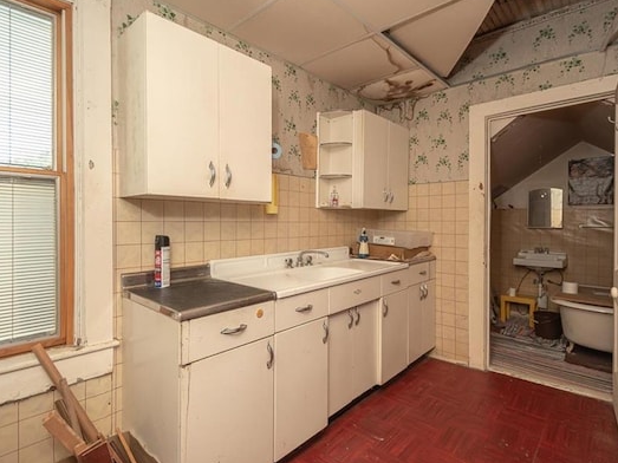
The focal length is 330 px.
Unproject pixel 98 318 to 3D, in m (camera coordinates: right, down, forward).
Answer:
(-0.99, 0.41, 1.56)

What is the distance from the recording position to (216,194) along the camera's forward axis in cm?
166

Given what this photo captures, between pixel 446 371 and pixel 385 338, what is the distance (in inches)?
31.6

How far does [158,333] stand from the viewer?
1.38m

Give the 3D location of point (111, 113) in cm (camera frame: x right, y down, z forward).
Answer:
(-95, -57, 159)

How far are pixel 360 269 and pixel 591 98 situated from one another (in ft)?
6.53

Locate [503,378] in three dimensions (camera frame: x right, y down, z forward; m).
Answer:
(1.55, 1.17, 2.58)

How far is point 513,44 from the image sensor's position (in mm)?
2544

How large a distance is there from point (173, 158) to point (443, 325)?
2620 millimetres

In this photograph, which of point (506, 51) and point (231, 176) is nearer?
point (231, 176)

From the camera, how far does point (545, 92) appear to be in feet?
7.76

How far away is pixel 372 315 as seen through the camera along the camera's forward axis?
2269 mm

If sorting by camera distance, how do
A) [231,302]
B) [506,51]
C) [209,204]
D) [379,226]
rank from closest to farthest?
1. [231,302]
2. [209,204]
3. [506,51]
4. [379,226]

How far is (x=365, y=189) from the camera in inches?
102

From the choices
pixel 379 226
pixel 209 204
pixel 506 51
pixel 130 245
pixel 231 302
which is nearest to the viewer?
pixel 231 302

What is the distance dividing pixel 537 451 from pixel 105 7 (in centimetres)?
317

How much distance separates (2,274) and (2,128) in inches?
24.1

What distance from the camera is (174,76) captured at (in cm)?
149

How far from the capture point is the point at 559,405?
2200mm

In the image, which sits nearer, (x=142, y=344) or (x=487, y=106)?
(x=142, y=344)

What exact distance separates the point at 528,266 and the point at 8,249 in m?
4.86

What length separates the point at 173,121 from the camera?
1490 millimetres

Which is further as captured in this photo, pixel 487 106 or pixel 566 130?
pixel 566 130
